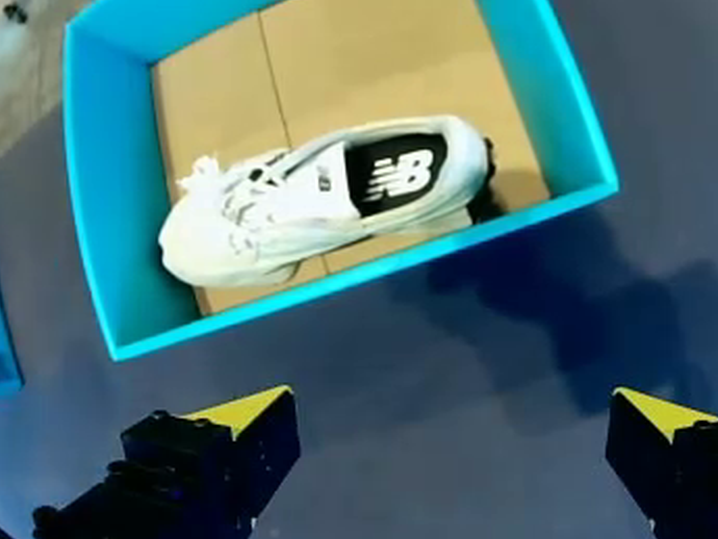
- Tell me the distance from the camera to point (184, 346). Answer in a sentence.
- It's roughly 442 mm from the lens.
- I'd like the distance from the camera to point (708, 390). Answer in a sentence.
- I'd say 335 mm.
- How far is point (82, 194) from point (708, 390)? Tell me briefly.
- 611 mm or so.
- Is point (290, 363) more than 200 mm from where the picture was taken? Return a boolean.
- True
